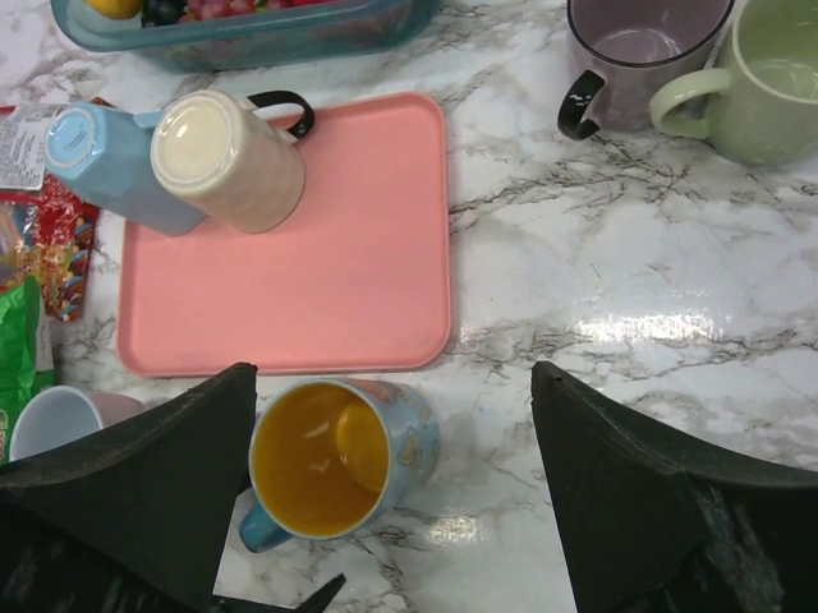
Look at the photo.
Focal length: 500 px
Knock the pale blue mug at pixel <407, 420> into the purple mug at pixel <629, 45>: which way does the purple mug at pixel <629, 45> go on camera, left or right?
right

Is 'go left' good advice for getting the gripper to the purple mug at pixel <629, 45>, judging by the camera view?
no

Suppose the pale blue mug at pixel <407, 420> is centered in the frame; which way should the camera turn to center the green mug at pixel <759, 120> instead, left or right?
right

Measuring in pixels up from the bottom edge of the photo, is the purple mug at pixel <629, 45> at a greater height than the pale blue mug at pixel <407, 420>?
yes

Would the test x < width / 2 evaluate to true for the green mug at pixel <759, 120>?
no

